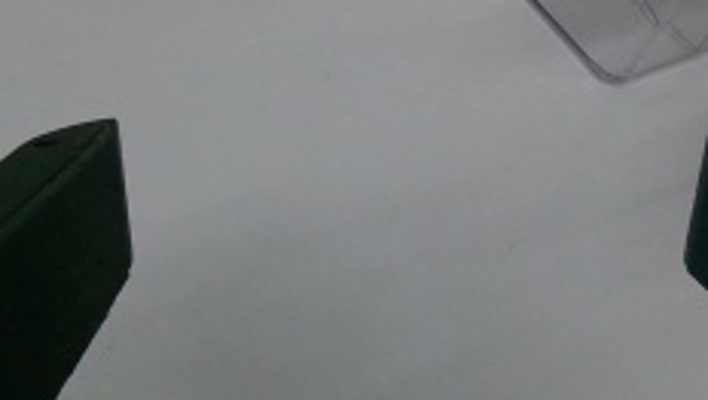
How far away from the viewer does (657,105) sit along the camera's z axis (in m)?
0.224

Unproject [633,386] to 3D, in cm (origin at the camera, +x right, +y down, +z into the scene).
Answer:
(7.2, 4.8, 17.2)

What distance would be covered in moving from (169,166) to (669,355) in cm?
14.7

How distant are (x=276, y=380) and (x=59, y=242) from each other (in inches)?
3.70

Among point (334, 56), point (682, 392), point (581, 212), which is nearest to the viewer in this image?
point (682, 392)

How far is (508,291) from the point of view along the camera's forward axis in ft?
0.598

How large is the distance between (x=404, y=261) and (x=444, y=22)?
97mm

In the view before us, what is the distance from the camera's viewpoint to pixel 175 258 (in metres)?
0.178

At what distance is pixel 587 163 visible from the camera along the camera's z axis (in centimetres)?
20.8

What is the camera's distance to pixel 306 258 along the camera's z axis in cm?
18.2

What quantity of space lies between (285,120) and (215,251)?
0.049 meters

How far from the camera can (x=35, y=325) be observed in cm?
7.6

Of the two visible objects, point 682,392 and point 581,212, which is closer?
point 682,392

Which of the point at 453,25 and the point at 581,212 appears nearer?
the point at 581,212

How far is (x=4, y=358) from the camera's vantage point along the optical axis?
7.0cm

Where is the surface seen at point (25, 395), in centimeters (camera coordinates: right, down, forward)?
(-3.6, 2.1, 7.5)

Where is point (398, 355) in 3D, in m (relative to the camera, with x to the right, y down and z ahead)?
(0.011, 0.039, 0.170)

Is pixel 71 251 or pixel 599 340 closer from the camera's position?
pixel 71 251

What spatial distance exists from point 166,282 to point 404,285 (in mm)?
62

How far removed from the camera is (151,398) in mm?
159

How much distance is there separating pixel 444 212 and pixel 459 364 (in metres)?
0.045

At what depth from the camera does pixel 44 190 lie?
0.252 feet

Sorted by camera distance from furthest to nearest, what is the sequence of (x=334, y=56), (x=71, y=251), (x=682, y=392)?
(x=334, y=56)
(x=682, y=392)
(x=71, y=251)
